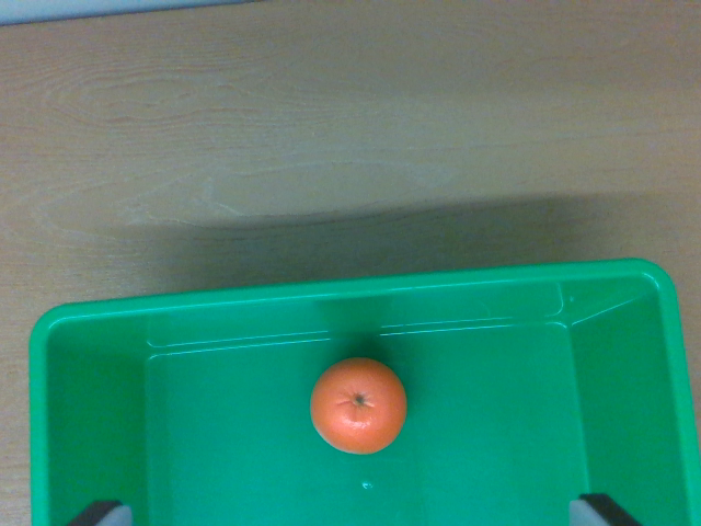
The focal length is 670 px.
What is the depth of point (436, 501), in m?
0.524
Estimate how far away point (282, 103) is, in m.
0.575
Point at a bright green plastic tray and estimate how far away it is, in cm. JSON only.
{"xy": [543, 375], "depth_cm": 53.9}
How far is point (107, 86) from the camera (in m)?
0.582
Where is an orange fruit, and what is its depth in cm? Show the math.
Position in the image: (358, 397)
Edge pixels: (358, 357), (358, 453)
Apparent size = 453 − 357 = 96 px
Actual size ≈ 6.7 cm
Distance = focal length × actual size ÷ apparent size = 670 × 6.7 ÷ 96 = 46.8 cm
